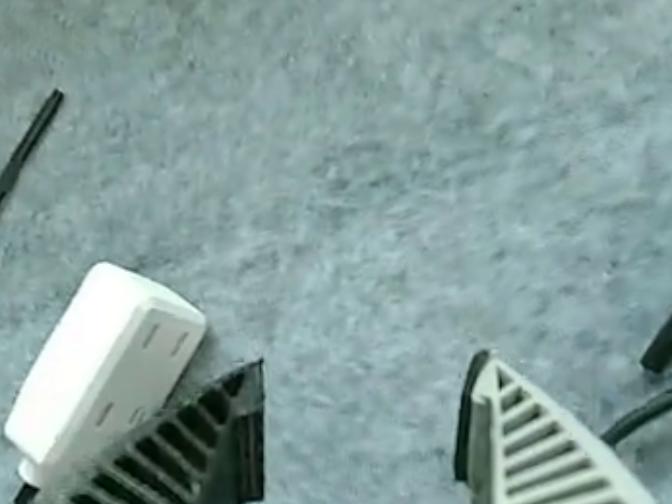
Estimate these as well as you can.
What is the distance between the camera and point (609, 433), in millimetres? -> 170
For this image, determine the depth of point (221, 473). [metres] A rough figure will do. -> 0.11
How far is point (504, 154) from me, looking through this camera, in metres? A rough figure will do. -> 0.20
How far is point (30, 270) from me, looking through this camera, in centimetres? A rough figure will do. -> 24
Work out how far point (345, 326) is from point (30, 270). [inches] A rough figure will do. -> 4
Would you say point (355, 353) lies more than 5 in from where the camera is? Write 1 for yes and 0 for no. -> 1
